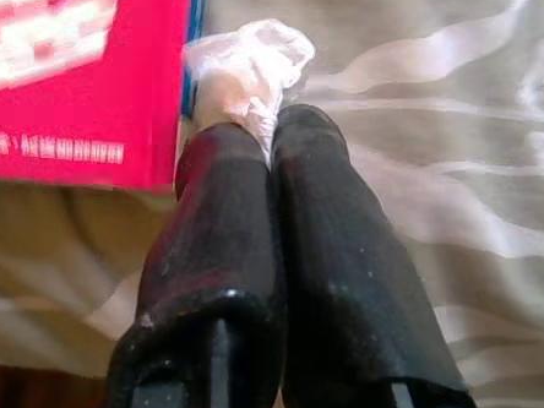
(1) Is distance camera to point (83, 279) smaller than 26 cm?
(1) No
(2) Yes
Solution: (2)
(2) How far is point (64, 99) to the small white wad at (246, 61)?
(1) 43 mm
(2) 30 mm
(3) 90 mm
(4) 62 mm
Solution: (1)
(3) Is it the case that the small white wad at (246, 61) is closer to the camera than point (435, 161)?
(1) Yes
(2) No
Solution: (1)
